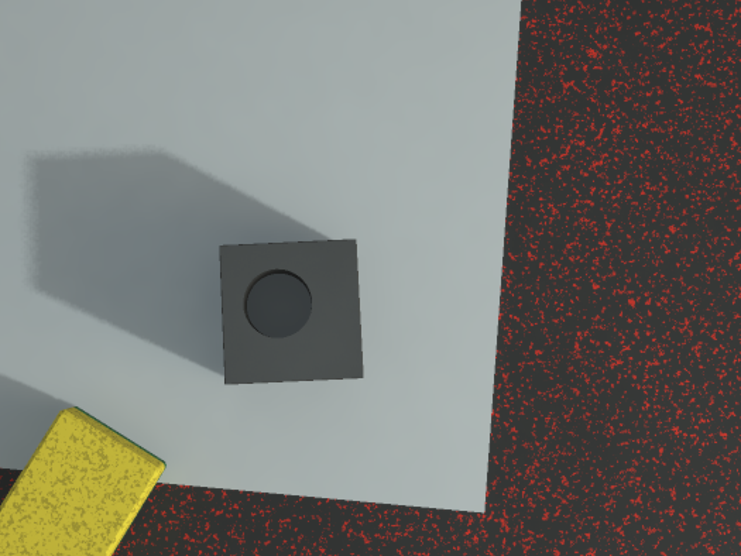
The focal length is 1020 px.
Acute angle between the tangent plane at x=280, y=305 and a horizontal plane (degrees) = 0
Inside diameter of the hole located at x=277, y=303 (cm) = 3
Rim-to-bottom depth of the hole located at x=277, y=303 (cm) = 3
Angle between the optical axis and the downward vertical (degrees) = 5
